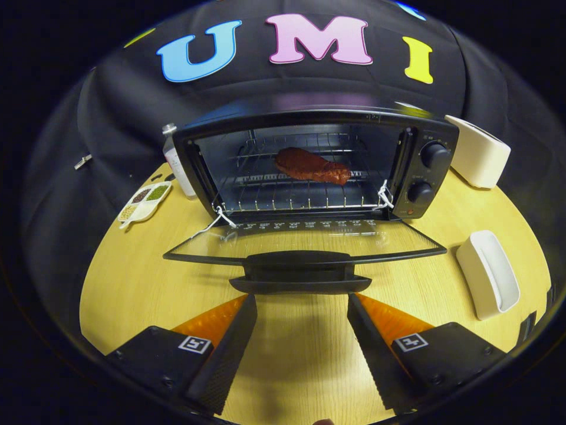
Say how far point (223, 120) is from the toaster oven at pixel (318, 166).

18.9 cm

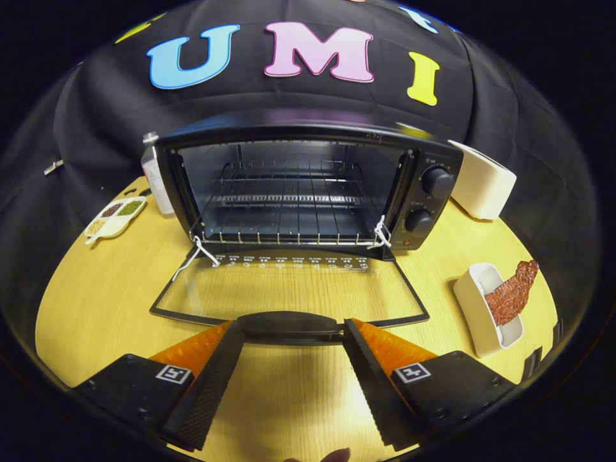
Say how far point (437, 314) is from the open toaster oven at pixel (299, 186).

31.6 cm

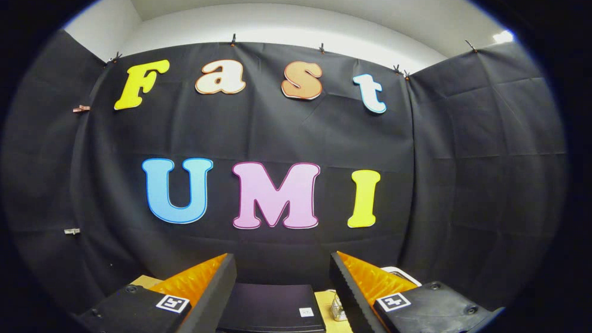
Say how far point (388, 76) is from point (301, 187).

96.9 cm

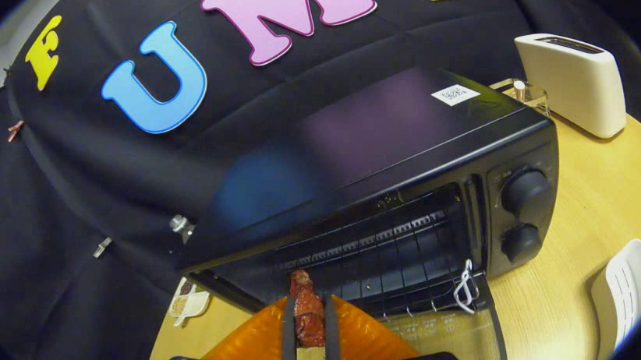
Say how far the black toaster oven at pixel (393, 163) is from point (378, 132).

5.5 cm

